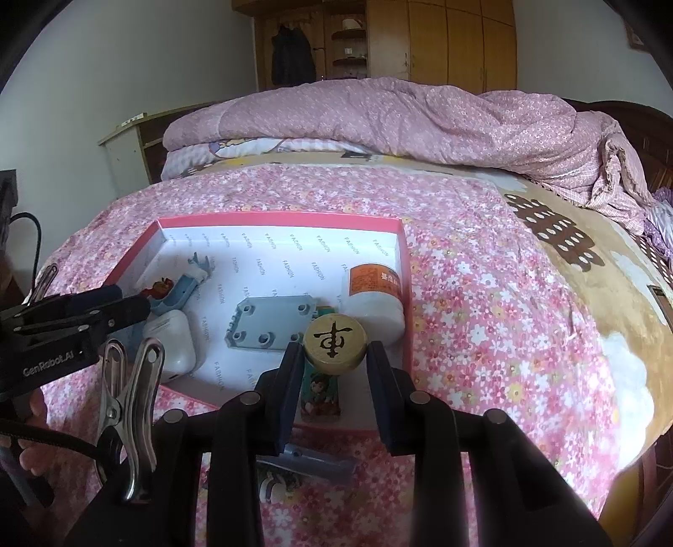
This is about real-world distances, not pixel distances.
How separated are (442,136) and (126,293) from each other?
27.28 inches

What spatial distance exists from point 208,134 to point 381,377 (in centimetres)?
86.9

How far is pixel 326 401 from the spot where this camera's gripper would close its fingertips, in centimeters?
3.6

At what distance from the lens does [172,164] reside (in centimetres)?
72.7

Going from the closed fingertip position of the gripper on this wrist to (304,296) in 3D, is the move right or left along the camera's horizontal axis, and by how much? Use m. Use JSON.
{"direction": "left", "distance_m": 0.025}

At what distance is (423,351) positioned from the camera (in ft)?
0.554

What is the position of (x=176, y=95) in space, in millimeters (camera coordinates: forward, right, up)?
(1399, -1332, 1548)

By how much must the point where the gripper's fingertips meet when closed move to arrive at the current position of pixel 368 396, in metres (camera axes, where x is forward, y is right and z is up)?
(0.019, 0.018, -0.034)

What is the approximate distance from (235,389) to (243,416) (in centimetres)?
10.4

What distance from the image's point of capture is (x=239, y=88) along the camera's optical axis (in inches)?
88.87

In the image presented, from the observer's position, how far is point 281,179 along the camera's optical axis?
43.1 centimetres

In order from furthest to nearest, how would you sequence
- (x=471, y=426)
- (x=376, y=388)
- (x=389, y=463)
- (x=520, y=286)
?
(x=520, y=286)
(x=389, y=463)
(x=376, y=388)
(x=471, y=426)

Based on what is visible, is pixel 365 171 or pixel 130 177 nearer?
pixel 365 171

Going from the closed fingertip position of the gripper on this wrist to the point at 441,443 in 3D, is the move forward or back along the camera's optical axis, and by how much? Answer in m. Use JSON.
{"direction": "back", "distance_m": 0.075}

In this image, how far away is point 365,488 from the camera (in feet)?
0.370

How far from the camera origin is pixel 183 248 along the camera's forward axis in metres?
0.260

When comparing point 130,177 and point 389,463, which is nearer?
point 389,463

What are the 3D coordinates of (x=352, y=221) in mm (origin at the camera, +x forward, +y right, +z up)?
(233, 14, 56)

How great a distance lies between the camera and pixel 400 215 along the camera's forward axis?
29.0 centimetres

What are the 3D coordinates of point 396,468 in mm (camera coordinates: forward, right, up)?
(119, 34, -108)

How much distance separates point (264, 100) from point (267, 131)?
0.138 m

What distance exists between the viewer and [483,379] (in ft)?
0.480

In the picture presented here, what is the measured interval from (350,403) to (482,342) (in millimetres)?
100

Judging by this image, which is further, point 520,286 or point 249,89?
point 249,89

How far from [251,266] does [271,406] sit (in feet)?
0.582

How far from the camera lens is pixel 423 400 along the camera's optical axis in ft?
0.240

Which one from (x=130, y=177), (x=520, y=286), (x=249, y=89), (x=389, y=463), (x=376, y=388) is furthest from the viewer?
(x=249, y=89)
